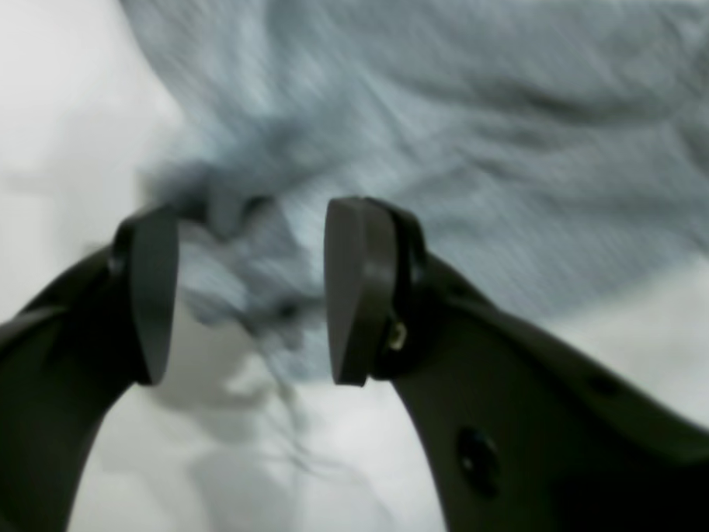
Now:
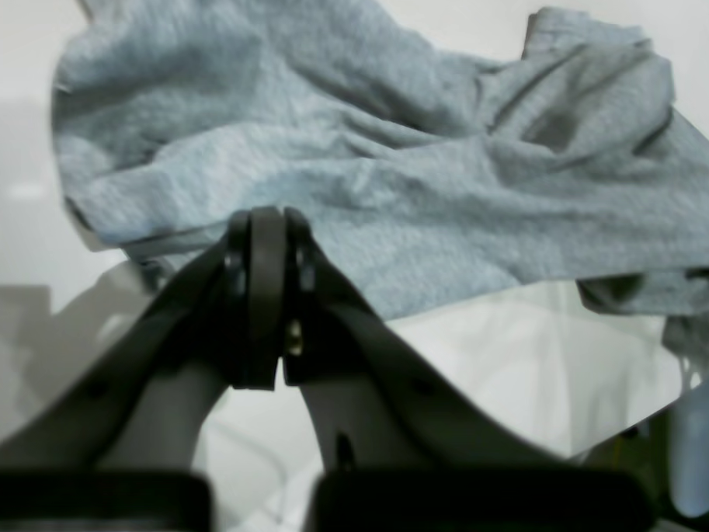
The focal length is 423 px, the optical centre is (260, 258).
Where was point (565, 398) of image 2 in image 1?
out of view
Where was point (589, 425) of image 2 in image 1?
out of view
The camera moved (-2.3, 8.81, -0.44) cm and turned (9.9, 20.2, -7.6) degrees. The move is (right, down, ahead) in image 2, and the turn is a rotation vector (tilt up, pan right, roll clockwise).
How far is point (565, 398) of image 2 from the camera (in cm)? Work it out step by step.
In image 1: out of view, so can't triangulate
Estimated depth ≈ 34.9 cm
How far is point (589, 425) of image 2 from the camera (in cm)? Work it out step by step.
In image 1: out of view, so can't triangulate
Estimated depth ≈ 36.0 cm
